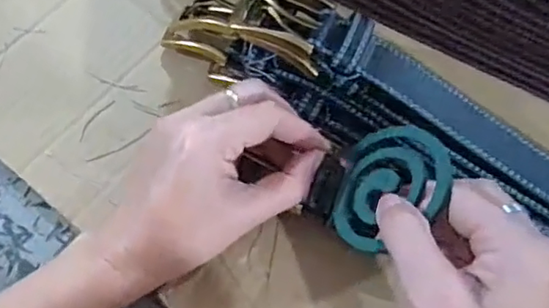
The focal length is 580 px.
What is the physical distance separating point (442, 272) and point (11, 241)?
230 mm

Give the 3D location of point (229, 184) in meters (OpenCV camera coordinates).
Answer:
(-0.024, 0.015, 0.298)

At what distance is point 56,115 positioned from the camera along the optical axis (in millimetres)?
357

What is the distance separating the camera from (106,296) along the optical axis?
0.279m

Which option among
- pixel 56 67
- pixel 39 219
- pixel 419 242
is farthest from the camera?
pixel 56 67

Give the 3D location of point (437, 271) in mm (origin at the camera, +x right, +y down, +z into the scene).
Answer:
(63, 46, 252)

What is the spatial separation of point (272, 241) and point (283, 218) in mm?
16

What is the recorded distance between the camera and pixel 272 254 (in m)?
0.345

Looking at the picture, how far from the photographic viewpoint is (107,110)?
370 mm

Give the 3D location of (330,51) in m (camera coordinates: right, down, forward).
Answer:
(0.031, -0.060, 0.341)

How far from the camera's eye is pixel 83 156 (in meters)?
0.350

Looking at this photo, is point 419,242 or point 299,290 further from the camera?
point 299,290

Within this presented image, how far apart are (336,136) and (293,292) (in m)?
0.095

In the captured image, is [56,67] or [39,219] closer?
[39,219]

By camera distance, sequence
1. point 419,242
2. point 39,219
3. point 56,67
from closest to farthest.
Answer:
point 419,242 < point 39,219 < point 56,67

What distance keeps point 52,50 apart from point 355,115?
0.206 m

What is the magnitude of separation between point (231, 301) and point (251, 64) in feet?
0.472

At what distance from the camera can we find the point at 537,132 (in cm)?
53.4

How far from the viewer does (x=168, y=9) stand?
41.0cm

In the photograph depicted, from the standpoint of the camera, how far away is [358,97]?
36.6cm

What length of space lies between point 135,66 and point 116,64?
0.013 m

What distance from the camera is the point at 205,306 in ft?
1.055
